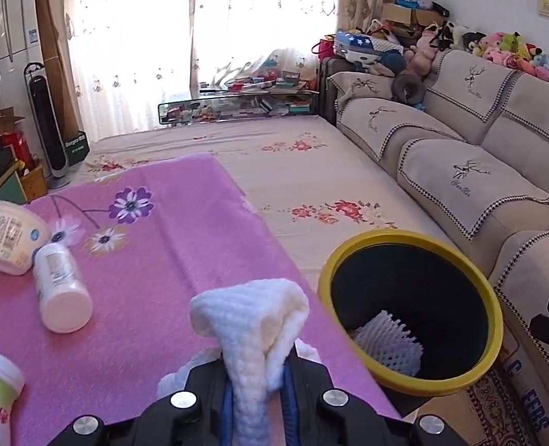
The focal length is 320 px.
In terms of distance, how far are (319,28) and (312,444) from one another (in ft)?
9.875

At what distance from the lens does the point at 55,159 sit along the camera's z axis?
1919 millimetres

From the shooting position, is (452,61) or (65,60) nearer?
(452,61)

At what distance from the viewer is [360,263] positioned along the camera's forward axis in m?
0.401

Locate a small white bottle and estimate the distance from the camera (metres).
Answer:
(61,287), 0.198 metres

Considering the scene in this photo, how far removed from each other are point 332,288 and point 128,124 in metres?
2.689

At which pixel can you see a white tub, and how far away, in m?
[9, 235], 0.226 m

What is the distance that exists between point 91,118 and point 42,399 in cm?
280.5

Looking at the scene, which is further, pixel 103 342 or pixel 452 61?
pixel 452 61

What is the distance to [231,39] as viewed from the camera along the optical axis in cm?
238.8

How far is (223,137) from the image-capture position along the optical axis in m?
2.034

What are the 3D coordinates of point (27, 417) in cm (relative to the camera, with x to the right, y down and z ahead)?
(-18.3, 13.8, 14.6)

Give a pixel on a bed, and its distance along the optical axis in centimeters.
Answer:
(307,171), 161.9 centimeters

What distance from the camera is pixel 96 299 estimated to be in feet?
0.804

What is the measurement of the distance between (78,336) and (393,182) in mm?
1592

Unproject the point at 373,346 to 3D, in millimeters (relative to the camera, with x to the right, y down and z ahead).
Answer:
(135, 160, 384)

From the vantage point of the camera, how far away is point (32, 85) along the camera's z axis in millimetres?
1536

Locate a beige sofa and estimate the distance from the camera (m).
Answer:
(486, 171), 1.087 m

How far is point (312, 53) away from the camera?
99.17 inches

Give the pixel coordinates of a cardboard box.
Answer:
[527, 410]

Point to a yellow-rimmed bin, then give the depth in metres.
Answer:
(412, 304), 0.435 metres

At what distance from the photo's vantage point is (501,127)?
1.369 meters

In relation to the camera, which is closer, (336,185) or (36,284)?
(36,284)
